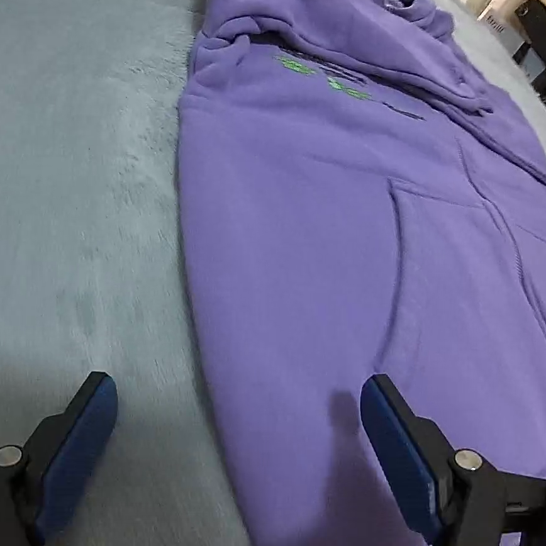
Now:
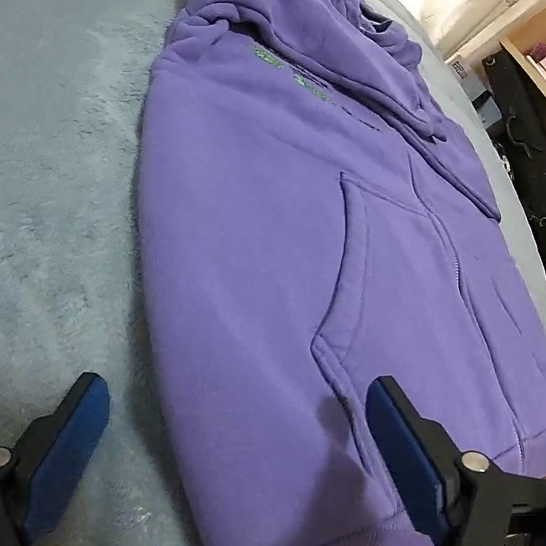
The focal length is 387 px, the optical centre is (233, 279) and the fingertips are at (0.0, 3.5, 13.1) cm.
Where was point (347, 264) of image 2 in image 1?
[403, 287]
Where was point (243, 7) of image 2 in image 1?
[260, 17]
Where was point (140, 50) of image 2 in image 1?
[164, 87]
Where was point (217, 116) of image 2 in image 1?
[253, 149]
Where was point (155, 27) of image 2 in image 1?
[175, 56]
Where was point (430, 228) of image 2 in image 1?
[487, 220]
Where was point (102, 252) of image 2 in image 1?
[158, 327]
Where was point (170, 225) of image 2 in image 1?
[218, 295]
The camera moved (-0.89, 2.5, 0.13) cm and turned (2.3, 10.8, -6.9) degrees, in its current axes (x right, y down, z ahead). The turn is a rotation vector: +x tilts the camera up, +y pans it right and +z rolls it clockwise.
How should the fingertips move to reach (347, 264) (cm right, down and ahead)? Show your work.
Match in image 1: (403, 287)
Lens distortion: noticeable, but triangulation still works here
Without the rotation = (403, 287) rotated by (-2.3, -10.8, 6.9) degrees = (319, 317)
Disparity in y = 317 − 264 = 53 px
Pixels from centre = 317 − 279 = 38 px
Depth = (focal length × move down − pixels from centre × move ahead) / disparity = (387 × 2.5 − 38 × 0.13) / 53 = (967.5 − 4.94) / 53 = 962.56 / 53 = 18.2 cm
Right of the camera = (x − centre x) × depth / focal length = (347 − 233) × 18.2 / 387 = 5.4 cm
Down from the camera = (y − centre y) × depth / focal length = (264 − 279) × 18.2 / 387 = -0.7 cm
Offset = (right, down, depth) − fingertips = (5.4, -0.7, 18.2) − (0.0, 3.5, 13.1) = (5.4, -4.2, 5.1) cm
Would the fingertips close on that exact spot? no
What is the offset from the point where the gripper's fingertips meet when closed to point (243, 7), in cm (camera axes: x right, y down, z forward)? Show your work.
Match in image 1: (260, 17)
Lens distortion: too large to triangulate
Depth ≈ 22.0 cm
Right of the camera ≈ 0.7 cm
Down from the camera ≈ -18.9 cm
Offset = (right, down, depth) − fingertips = (0.7, -18.9, 22.0) − (0.0, 3.5, 13.1) = (0.7, -22.4, 8.9) cm
Would the fingertips close on that exact spot? no
